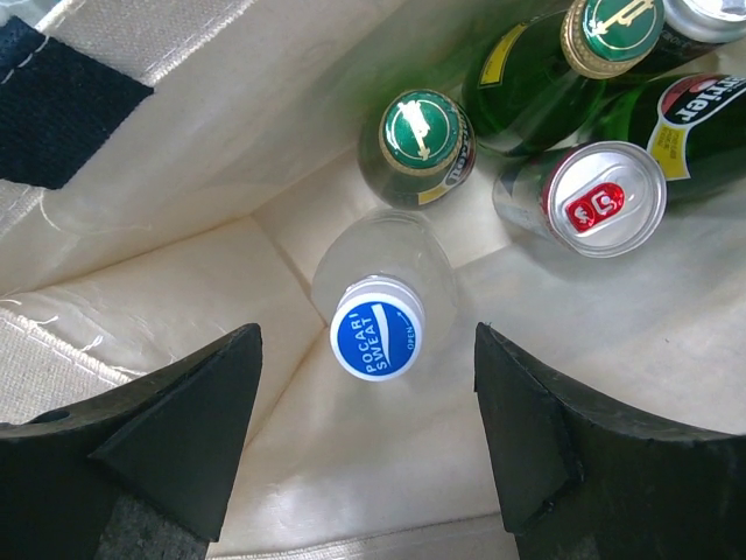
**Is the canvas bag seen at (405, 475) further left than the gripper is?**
no

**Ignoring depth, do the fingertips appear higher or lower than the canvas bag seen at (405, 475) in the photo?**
higher

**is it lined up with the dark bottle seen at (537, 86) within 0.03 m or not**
no

